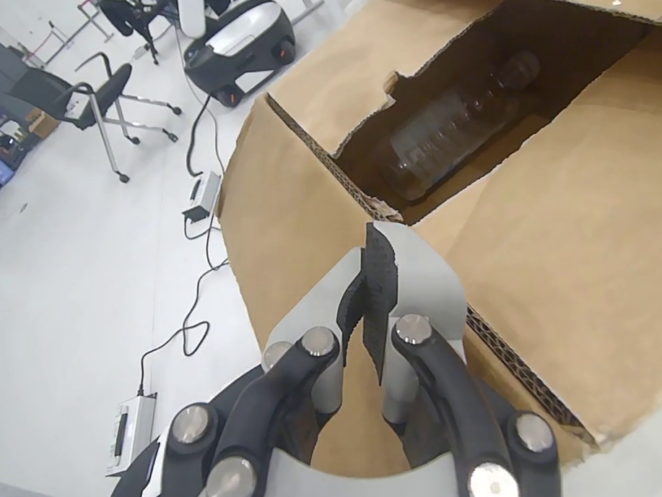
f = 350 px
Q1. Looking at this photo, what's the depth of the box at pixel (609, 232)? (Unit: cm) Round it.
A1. About 12 cm

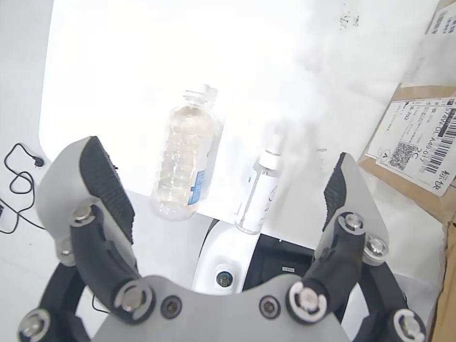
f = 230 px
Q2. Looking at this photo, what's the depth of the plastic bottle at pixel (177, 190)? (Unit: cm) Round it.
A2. About 31 cm

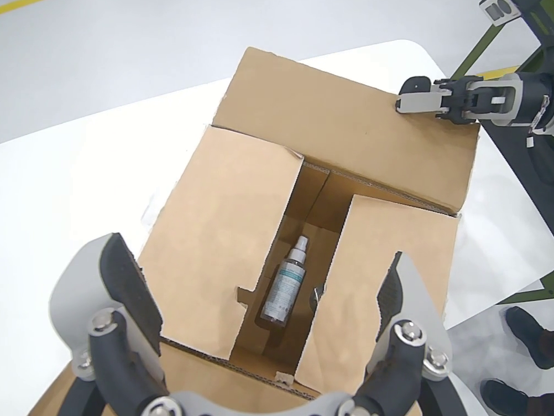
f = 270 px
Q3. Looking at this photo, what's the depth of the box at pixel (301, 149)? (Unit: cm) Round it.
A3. About 30 cm

